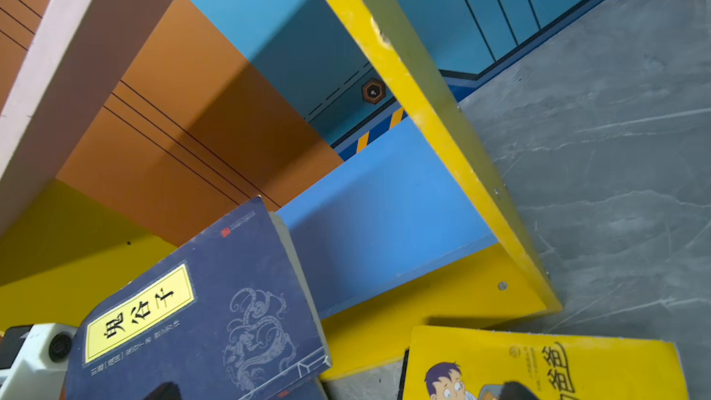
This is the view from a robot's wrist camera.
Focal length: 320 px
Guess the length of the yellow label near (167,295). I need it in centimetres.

9.3cm

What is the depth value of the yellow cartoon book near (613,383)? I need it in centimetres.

23.2cm

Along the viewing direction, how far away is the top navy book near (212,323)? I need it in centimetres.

22.3cm

